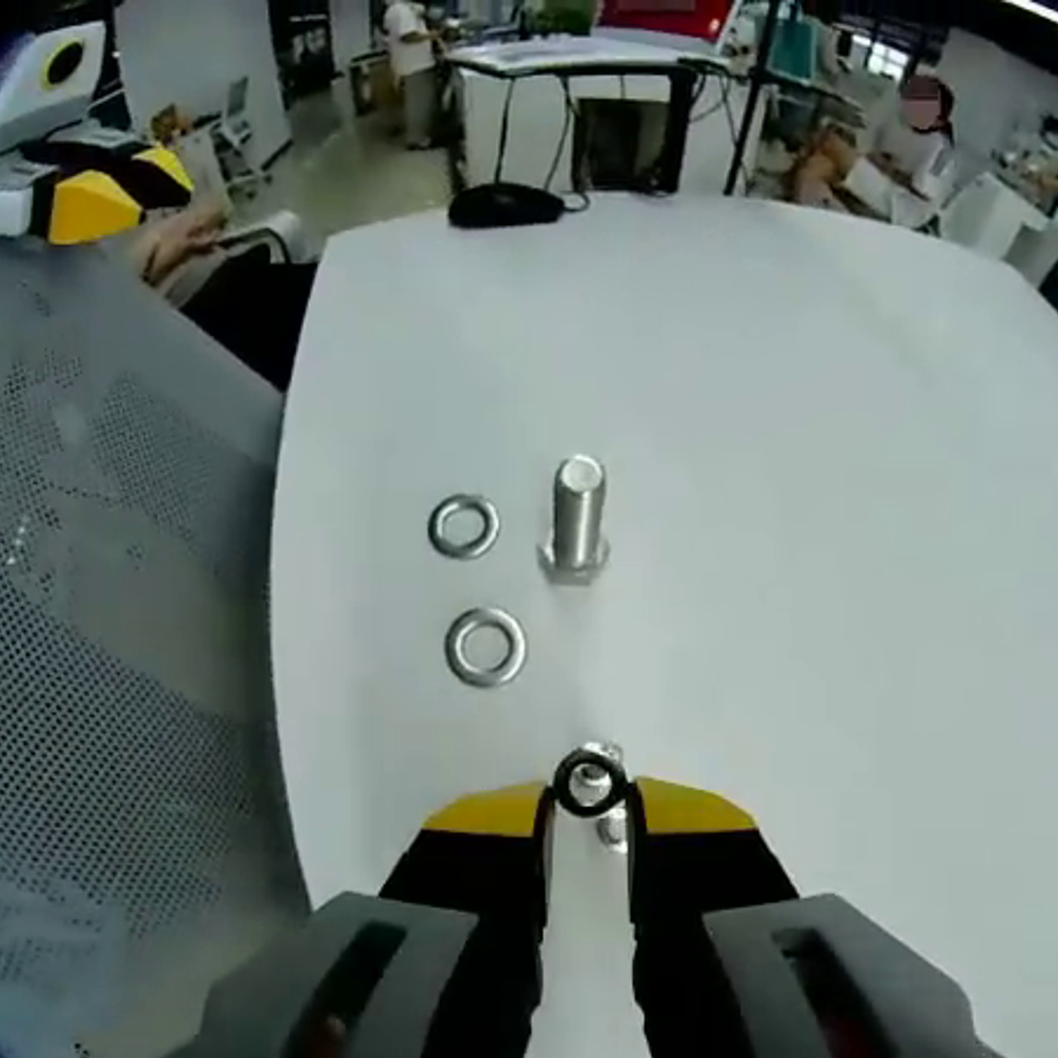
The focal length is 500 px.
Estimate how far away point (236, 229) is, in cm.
73.7
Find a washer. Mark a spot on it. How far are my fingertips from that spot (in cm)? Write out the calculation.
Where the fingertips would meet: at (610, 768), depth ≈ 12.8 cm
Washer: at (483, 617), depth ≈ 22.6 cm
Ahead = object depth - fingertip depth = 22.6 - 12.8 = 9.8 cm
Right of the fingertips ≈ -5.1 cm
Down from the fingertips ≈ -3.2 cm
Total distance = √(ahead² + right² + down²) = √(9.8² + (-5.1)² + (-3.2)²) = 11.5 cm
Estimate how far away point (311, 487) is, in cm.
25.6
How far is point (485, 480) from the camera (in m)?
0.260
